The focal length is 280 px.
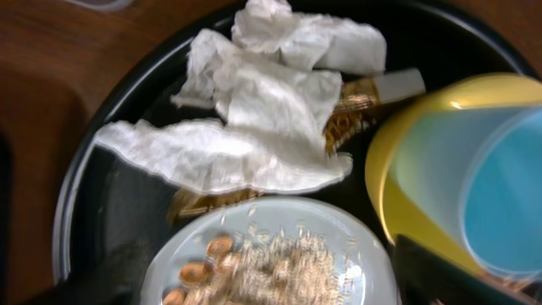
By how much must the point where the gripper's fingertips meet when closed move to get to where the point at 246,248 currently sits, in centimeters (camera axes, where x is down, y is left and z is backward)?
(3.4, 1.7, -9.8)

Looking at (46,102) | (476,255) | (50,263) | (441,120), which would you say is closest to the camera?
(476,255)

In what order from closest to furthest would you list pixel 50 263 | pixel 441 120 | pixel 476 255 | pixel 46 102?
pixel 476 255 → pixel 441 120 → pixel 46 102 → pixel 50 263

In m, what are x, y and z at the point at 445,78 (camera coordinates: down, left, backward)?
(-0.051, -0.119, -0.187)

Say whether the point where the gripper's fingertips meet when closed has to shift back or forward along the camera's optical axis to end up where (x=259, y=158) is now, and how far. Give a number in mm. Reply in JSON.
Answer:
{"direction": "forward", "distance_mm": 53}

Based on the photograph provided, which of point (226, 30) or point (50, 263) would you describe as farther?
point (50, 263)

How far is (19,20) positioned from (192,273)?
18.5 centimetres

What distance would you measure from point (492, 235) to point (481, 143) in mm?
54

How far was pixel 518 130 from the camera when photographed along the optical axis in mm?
142

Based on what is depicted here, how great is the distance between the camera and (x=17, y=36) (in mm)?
155

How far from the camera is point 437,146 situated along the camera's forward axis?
0.137m

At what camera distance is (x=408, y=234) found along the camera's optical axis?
16.9 centimetres

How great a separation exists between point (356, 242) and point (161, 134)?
0.151 m

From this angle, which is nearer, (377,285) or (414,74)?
(414,74)

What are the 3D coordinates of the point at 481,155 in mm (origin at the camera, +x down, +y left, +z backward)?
(1, -89, -116)

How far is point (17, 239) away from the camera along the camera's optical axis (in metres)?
0.181

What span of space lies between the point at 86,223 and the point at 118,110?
8.0cm

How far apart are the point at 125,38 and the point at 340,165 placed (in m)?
0.146

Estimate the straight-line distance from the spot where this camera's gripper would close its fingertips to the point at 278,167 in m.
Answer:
0.059

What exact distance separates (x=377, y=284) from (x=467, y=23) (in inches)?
7.38

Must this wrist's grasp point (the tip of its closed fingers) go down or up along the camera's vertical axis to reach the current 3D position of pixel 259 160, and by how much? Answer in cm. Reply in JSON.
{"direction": "up", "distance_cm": 3.0}

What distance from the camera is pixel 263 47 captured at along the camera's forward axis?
0.140 meters

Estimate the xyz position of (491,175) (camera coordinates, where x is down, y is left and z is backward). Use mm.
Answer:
(14, -134, -165)

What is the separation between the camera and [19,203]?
0.176 m

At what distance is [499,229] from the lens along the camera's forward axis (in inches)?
5.67

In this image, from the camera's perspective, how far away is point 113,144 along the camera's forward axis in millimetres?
148

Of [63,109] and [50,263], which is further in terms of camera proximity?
[50,263]
